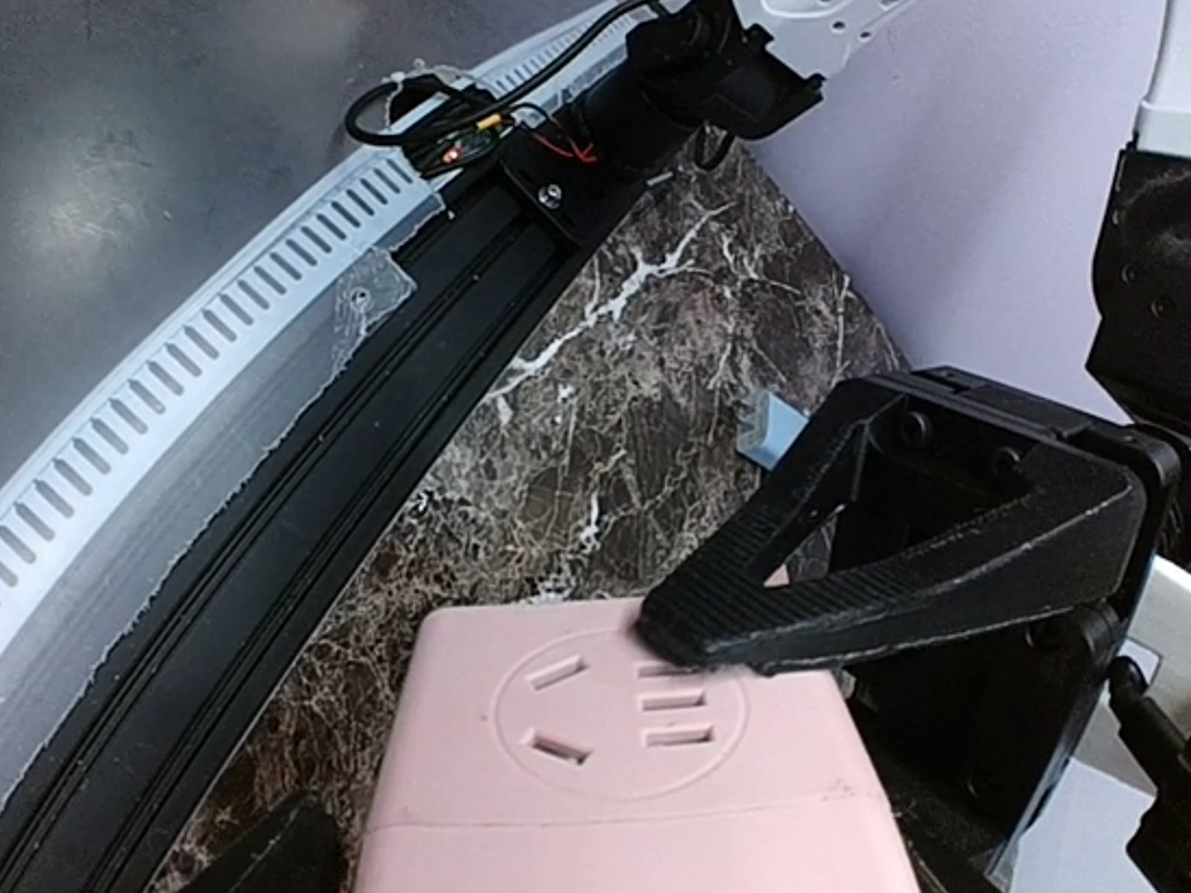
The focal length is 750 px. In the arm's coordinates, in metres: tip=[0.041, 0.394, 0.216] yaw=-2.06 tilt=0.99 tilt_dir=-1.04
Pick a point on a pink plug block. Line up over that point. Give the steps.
Pink plug block: pixel (596, 811)
Spot straight below the gripper: (249, 746)
Gap right in the picture ≈ -0.015 m, after correcting for the viewing angle (in raw pixels, the point is right of the landing spot)
Gap up in the picture ≈ 0.007 m, after correcting for the viewing angle (in raw pixels, the point is below the landing spot)
Picture right, in the arm's axes = (cos(yaw), sin(yaw)) = (cos(-2.06), sin(-2.06)) = (-0.470, -0.883)
Picture up, in the arm's axes = (-sin(yaw), cos(yaw)) = (0.883, -0.470)
Move = gap right · picture right + gap up · picture up = -0.015 · (-0.470, -0.883) + 0.007 · (0.883, -0.470) = (0.013, 0.010) m
Goal = tip + move = (0.041, 0.394) + (0.013, 0.010) = (0.054, 0.404) m
Distance to move = √(0.013² + 0.010²) = 0.016 m
Lined up before the move (within 0.02 m)? 0.016 < 0.02, so yes
